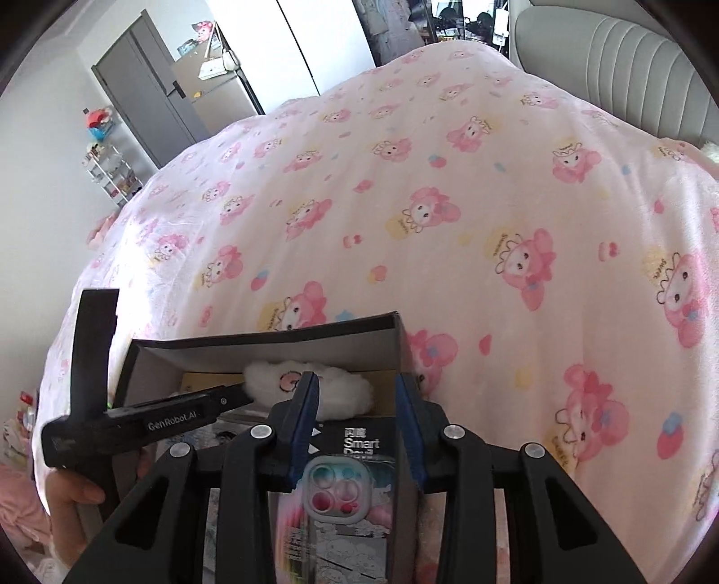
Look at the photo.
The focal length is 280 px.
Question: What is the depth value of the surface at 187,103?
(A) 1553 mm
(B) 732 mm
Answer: (A)

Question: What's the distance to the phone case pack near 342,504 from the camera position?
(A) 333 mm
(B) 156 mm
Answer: (B)

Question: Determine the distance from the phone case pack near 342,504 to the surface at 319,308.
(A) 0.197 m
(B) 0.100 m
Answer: (A)

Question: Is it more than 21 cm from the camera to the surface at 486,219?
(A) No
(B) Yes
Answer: (B)

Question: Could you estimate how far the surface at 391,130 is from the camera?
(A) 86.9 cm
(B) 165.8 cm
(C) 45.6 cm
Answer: (C)

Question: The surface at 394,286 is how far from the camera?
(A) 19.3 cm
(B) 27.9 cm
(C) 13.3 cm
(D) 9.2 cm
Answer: (B)

